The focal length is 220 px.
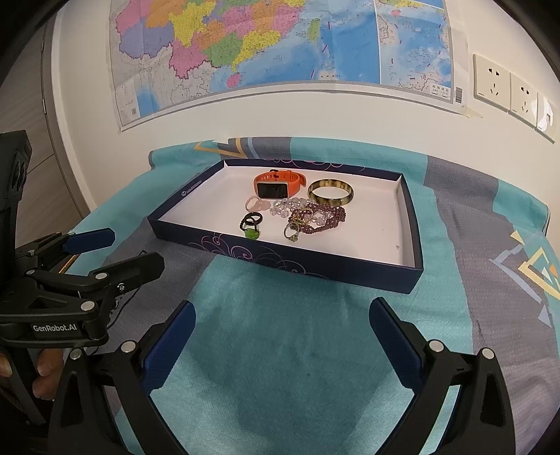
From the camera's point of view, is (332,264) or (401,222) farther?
(401,222)

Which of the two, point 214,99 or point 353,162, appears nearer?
point 353,162

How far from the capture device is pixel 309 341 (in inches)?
5.50

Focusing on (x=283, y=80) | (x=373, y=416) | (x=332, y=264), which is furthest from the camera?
(x=283, y=80)

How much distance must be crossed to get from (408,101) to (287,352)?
39.3cm

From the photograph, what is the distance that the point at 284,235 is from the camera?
0.742 feet

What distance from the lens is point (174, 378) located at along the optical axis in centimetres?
12.0

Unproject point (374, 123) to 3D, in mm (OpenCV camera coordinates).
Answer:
(162, -206, 304)

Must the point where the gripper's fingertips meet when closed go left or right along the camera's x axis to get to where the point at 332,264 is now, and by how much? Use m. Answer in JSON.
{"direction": "right", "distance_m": 0.039}

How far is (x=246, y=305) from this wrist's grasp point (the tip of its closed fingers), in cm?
5.1

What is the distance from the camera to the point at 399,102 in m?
0.261

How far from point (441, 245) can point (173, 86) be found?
2.007 feet

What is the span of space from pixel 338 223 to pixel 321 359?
150 mm

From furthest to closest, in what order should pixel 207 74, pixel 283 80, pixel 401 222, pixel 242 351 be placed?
pixel 207 74 → pixel 283 80 → pixel 401 222 → pixel 242 351

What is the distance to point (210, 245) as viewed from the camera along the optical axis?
0.208 metres

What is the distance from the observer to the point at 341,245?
208mm

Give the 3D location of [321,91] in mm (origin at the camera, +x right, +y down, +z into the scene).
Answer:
(71, -263, 303)

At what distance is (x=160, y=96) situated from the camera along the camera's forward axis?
399 millimetres

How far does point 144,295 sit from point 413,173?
42.7 cm

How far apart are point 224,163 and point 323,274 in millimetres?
281

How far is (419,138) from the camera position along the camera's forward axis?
0.285m

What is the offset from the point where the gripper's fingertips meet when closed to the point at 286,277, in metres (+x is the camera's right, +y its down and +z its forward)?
(0.003, -0.006, 0.057)

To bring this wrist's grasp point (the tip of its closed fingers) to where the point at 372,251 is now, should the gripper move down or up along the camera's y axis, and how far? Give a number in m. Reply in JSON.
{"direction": "up", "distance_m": 0.028}

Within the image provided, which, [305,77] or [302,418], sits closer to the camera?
[302,418]

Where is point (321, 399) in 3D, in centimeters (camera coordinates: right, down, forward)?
(2.5, 9.9, 10.6)

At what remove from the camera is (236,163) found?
1.147ft

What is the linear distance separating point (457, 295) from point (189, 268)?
0.863 feet
